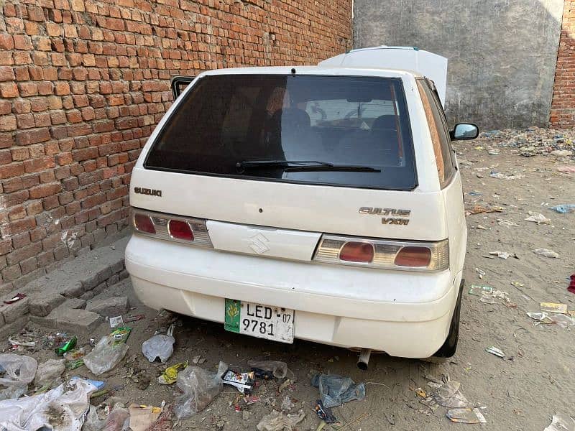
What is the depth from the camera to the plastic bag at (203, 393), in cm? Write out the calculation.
Opposite edges: (190, 365), (190, 417)
Real size parallel to the image plane ≈ 27.7 cm
Apparent size = 417 − 365 = 52 px
Focal length ≈ 430 px
Depth = focal length × real size / apparent size = 430 × 27.7 / 52 = 229.1 cm
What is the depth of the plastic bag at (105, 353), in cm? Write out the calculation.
Opposite edges: (122, 341), (92, 373)
Real size parallel to the image plane ≈ 26.8 cm
Apparent size = √((122 − 92)² + (373 − 341)²) = 44 px
Depth = focal length × real size / apparent size = 430 × 26.8 / 44 = 261.9 cm
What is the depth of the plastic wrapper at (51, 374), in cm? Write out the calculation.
Opposite edges: (33, 381), (65, 367)
Real size parallel to the image plane ≈ 20.0 cm
Apparent size = √((65 − 33)² + (381 − 367)²) = 35 px
Depth = focal length × real size / apparent size = 430 × 20.0 / 35 = 245.7 cm
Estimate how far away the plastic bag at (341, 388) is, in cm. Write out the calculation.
Opposite edges: (312, 385), (365, 385)
Real size parallel to the image plane ≈ 28.9 cm
Apparent size = 365 − 312 = 53 px
Depth = focal length × real size / apparent size = 430 × 28.9 / 53 = 234.5 cm
